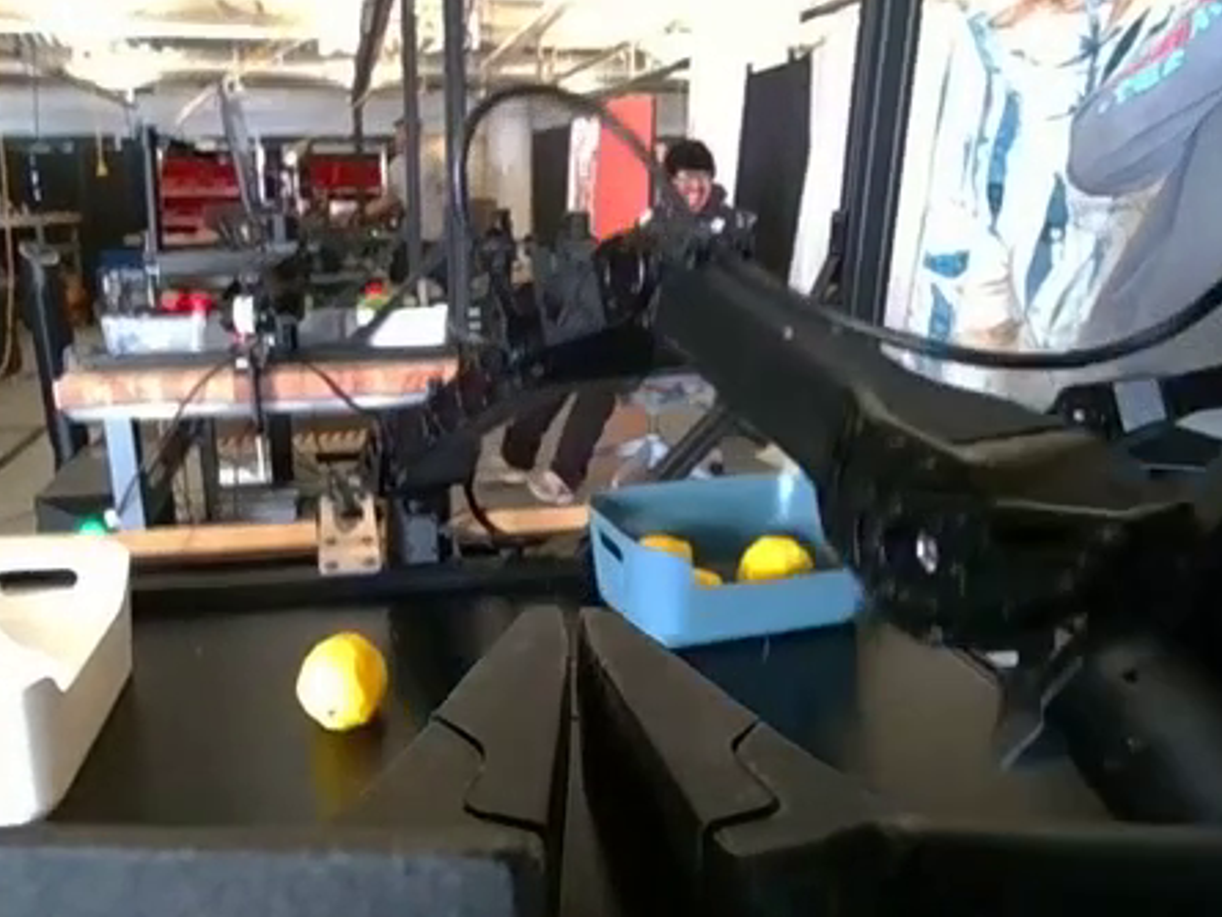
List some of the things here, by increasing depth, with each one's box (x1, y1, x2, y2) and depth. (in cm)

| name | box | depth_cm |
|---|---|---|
| yellow lemon | [297, 631, 387, 730] | 52.4 |
| wooden workbench | [55, 357, 456, 417] | 167.2 |

